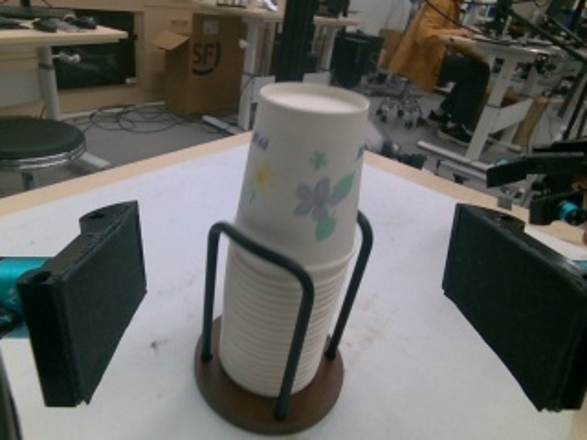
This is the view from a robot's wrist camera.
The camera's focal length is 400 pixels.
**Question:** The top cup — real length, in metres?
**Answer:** 0.086 metres.

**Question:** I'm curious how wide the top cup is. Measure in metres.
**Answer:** 0.055 metres.

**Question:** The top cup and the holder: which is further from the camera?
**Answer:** The holder.

